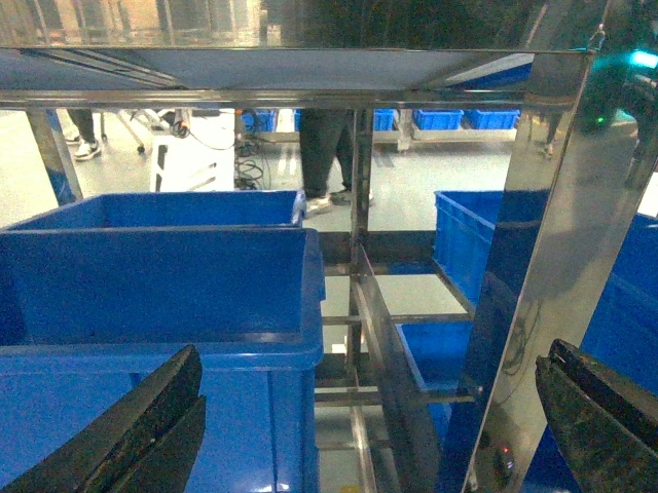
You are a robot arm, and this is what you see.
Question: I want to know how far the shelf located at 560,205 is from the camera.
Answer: 15.9 cm.

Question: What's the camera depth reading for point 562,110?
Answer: 14.4 cm.

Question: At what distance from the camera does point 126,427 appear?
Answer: 7.0 cm.

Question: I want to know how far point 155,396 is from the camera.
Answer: 7.8 cm.

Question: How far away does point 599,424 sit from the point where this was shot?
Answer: 8.1 cm.

